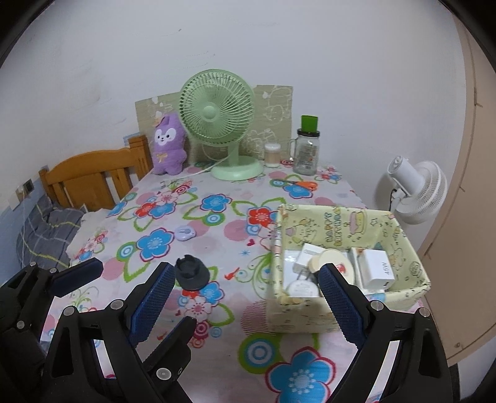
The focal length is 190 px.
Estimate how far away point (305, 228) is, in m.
0.281
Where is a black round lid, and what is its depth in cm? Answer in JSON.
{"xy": [191, 273], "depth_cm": 27.8}
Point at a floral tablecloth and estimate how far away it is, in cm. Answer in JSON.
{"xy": [223, 325], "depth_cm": 22.1}
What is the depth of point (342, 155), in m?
0.670
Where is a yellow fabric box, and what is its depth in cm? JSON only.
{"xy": [350, 270], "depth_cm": 25.1}
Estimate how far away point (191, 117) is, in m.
0.436
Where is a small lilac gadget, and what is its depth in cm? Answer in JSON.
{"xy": [185, 232], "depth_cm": 36.4}
